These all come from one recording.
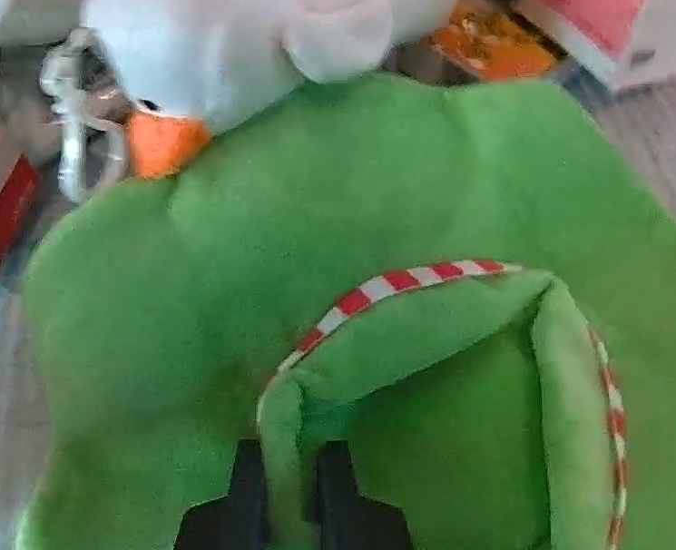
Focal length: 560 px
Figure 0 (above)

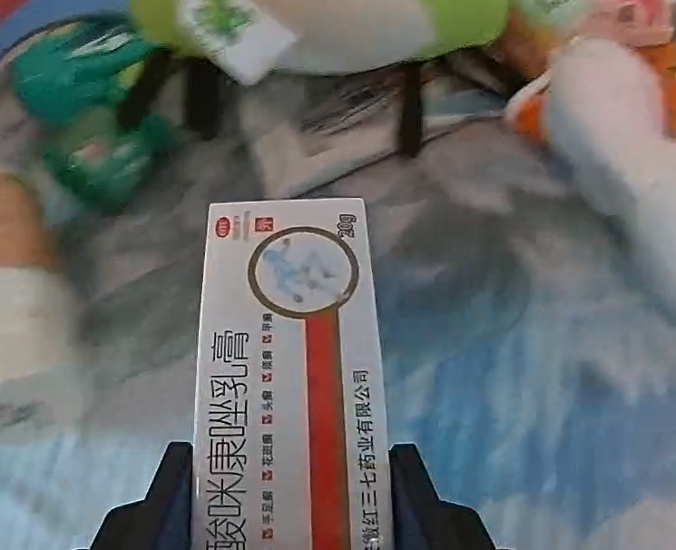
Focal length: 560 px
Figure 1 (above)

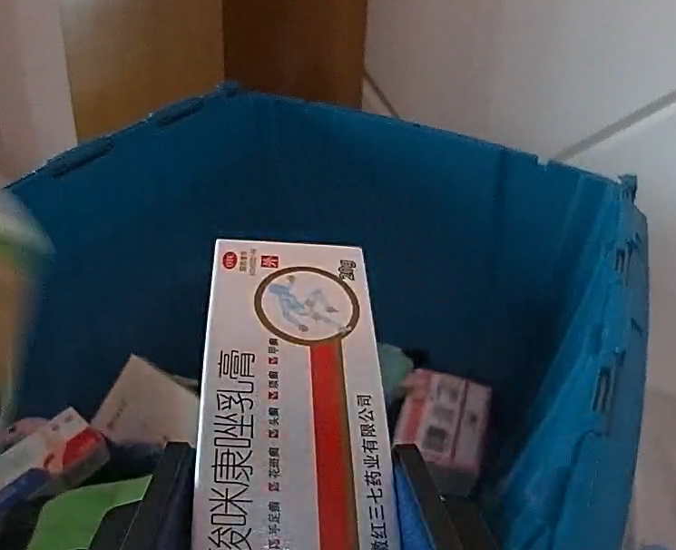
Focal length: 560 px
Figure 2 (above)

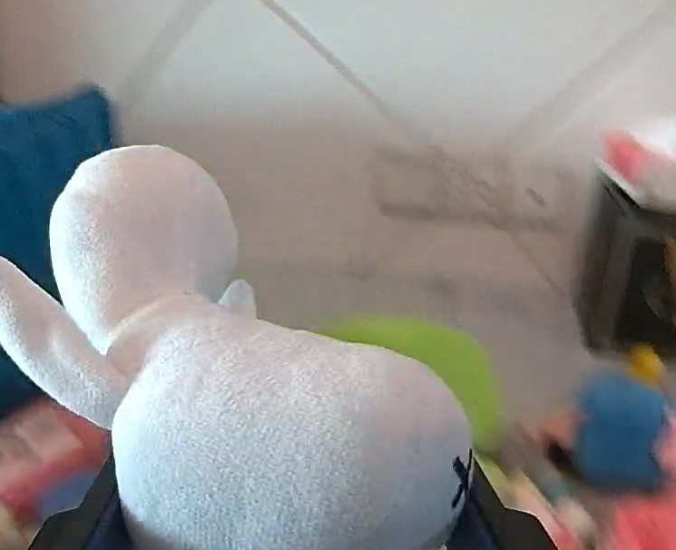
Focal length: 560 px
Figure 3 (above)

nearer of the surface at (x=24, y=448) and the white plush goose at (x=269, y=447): The white plush goose at (x=269, y=447).
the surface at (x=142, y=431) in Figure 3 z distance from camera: 9 centimeters.
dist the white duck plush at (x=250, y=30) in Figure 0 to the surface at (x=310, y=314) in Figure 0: 7 centimeters.
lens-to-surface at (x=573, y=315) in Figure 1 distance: 17 centimeters.
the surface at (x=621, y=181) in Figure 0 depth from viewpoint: 15 centimeters.
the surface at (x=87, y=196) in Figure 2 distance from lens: 40 centimeters.
